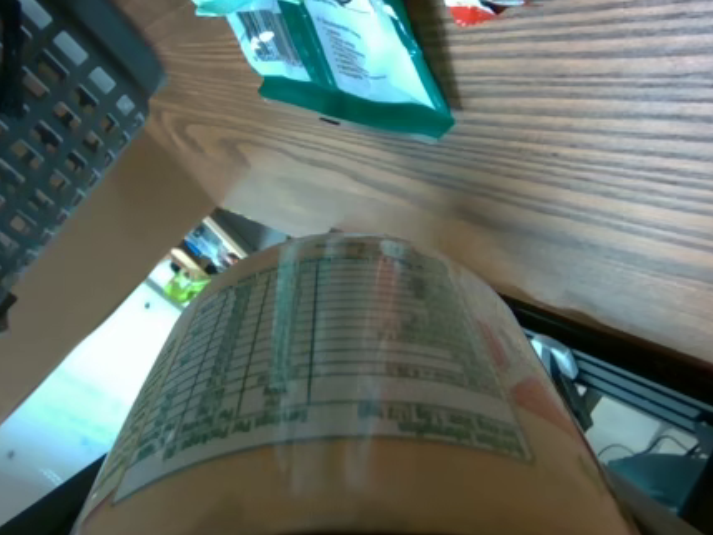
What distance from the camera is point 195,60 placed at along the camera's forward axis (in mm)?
428

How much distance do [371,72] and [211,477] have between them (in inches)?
8.90

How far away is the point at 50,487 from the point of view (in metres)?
2.457

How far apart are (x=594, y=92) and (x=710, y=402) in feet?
0.644

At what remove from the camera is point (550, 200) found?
0.863 ft

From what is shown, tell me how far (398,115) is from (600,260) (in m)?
0.127

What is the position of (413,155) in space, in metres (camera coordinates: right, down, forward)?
(0.033, -0.067, 0.320)

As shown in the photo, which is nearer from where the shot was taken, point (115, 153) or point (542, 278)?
point (542, 278)

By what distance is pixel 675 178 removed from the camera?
0.651 feet

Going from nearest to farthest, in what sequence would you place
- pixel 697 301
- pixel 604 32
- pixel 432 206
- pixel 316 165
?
pixel 604 32
pixel 697 301
pixel 432 206
pixel 316 165

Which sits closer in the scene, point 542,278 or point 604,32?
point 604,32

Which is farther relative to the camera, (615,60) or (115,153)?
(115,153)

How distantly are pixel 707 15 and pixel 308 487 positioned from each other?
0.533 feet

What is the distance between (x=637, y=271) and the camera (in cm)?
26.3

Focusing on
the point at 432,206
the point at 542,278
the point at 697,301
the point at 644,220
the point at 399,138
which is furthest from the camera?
the point at 432,206

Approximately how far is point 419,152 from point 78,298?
26.17 inches

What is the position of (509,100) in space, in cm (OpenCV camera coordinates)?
(6.4, -7.0, 22.5)

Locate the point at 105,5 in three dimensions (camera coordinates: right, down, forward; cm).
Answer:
(-21.2, -22.1, 44.9)

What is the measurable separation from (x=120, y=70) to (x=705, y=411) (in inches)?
19.88

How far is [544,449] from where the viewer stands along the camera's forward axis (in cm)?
6.5

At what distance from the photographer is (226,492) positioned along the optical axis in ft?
0.182

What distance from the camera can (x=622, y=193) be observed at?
22.5 centimetres

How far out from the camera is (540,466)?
0.063m
